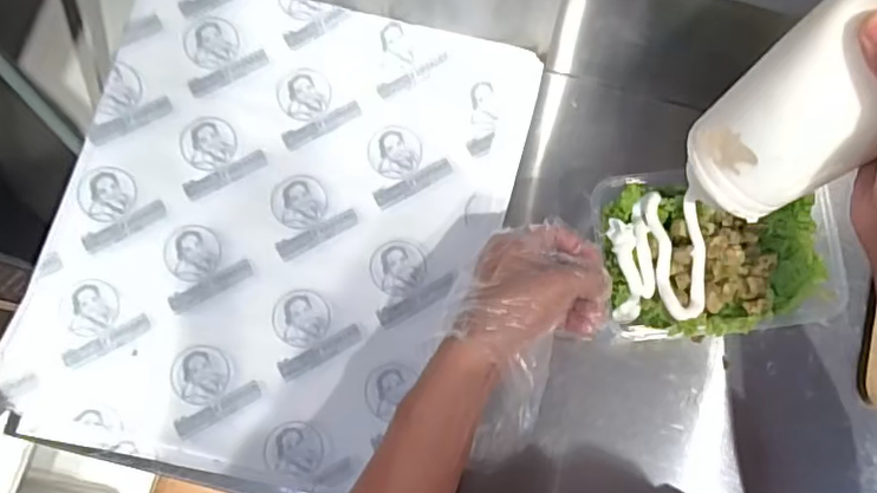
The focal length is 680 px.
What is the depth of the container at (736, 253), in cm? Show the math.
Endpoints: (603, 258), (841, 260)
Real span ≈ 17.0 cm
Span in pixels = √((841 - 603)² + (260 - 258)²) = 238 px
Depth = focal length · real span / span in pixels = 680 · 17.0 / 238 = 48.6 cm
